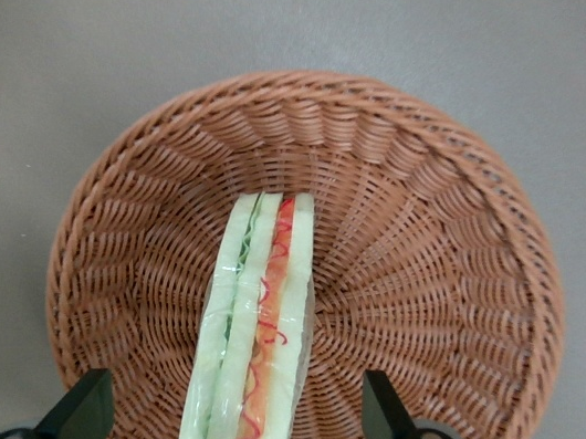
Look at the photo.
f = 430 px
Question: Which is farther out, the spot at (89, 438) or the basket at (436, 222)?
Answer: the basket at (436, 222)

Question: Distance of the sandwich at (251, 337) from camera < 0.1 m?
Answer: no

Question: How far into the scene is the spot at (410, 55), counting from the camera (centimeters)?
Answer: 26.3 cm

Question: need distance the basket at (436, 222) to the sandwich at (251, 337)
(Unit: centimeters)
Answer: 13.9 cm

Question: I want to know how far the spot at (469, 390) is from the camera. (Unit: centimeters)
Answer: 26.9 cm

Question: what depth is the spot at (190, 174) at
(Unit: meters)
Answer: 0.270 m

